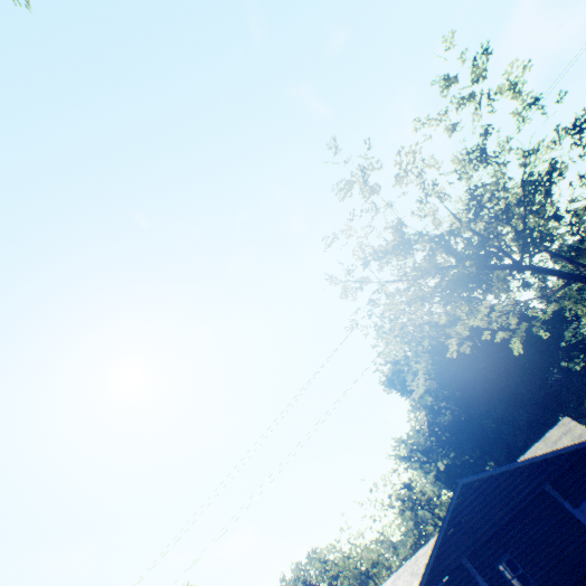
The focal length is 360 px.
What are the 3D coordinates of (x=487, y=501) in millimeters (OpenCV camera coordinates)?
(8905, 9617, 16165)

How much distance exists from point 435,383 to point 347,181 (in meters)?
24.8

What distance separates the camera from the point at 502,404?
36748mm

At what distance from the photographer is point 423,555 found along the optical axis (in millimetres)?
24104

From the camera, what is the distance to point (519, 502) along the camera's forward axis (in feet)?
50.8

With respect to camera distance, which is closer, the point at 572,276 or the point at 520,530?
the point at 572,276

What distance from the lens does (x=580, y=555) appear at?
16.7m

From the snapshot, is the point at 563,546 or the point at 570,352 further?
the point at 570,352

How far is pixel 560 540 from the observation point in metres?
17.8

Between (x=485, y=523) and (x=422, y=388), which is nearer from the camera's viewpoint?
(x=485, y=523)

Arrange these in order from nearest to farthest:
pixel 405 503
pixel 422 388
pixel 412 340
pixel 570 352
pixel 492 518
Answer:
pixel 492 518, pixel 422 388, pixel 412 340, pixel 570 352, pixel 405 503

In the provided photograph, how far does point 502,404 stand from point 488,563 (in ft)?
68.7

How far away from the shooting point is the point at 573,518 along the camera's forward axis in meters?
17.8

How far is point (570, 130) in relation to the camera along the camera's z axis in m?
13.6

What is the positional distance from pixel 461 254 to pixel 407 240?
3222mm

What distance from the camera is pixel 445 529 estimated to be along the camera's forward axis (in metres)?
16.7

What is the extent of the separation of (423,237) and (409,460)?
2922 centimetres

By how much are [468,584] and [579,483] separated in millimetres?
8178

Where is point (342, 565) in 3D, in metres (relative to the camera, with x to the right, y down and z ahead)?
(9.30, 50.99, 64.16)

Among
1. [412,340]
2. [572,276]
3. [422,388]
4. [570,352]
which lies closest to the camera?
[572,276]

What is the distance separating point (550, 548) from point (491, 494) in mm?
5804

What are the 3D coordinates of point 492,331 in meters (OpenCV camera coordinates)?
(21.94, 4.37, 39.93)

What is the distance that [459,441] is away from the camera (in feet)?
115
